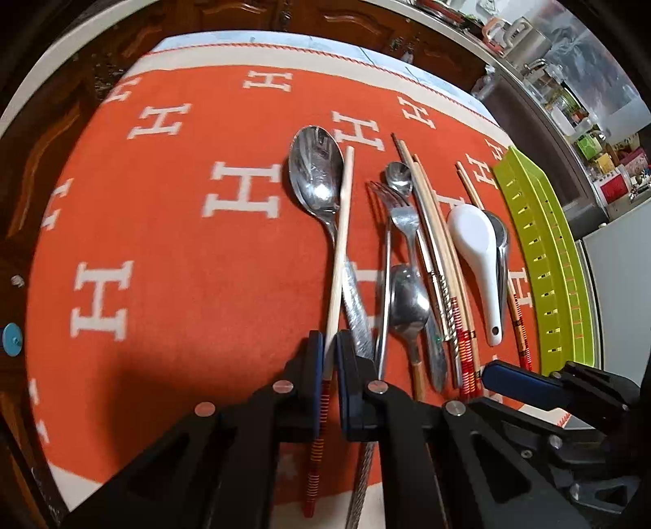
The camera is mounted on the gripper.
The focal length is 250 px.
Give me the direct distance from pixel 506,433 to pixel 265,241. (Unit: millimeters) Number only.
158
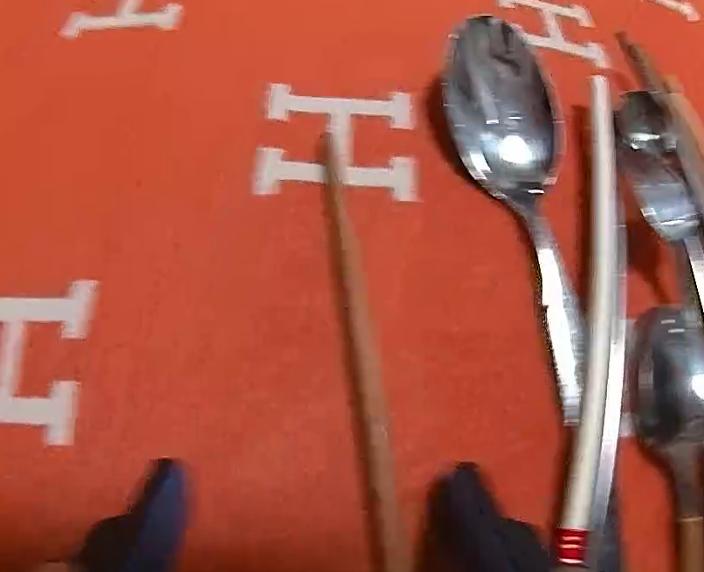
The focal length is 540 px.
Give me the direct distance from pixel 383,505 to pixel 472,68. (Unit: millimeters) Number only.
125
